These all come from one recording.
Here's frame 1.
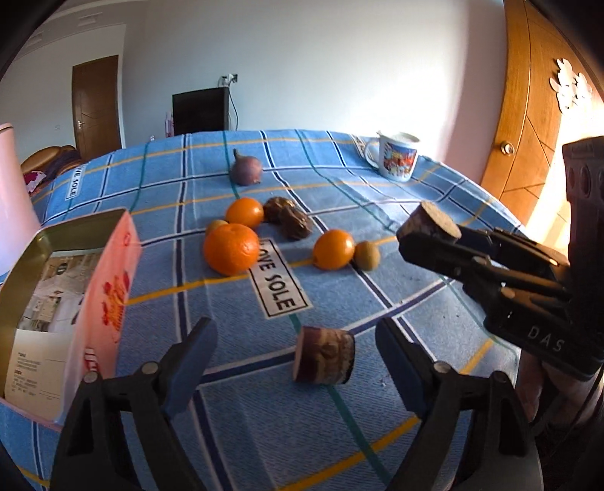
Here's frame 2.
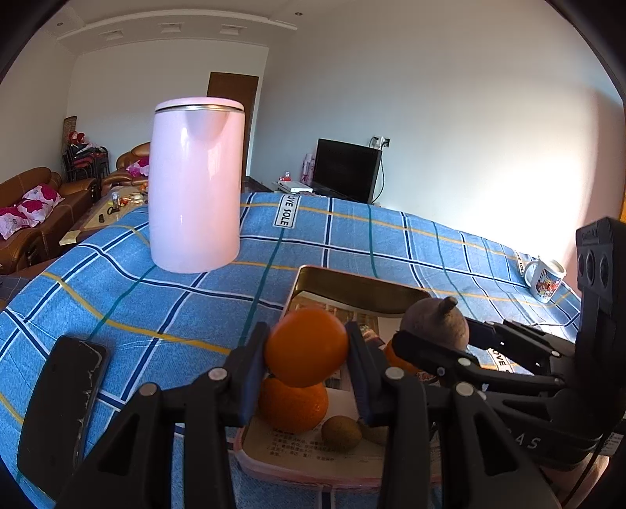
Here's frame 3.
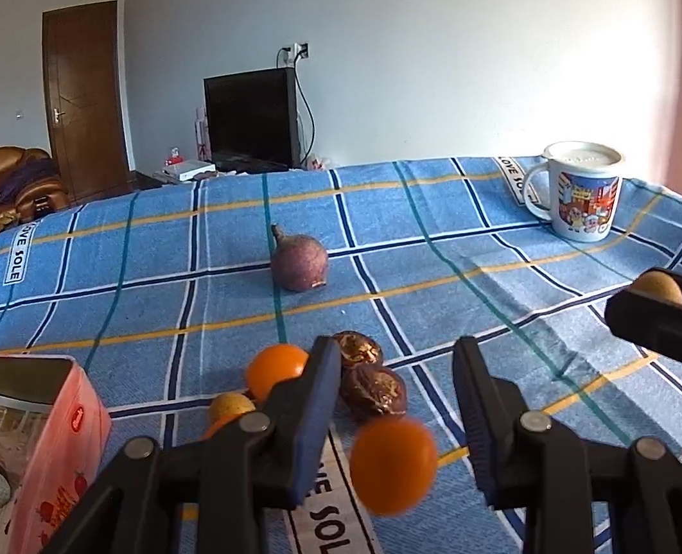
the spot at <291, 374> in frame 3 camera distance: 8 inches
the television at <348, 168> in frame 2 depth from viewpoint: 69 inches
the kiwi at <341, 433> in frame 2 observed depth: 5 inches
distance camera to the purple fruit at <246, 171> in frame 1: 12 inches
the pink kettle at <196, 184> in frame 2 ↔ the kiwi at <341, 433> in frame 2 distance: 11 inches
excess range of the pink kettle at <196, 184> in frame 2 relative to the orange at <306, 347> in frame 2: 6 inches
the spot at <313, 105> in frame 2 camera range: 88 inches
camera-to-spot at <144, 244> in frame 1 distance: 8 inches
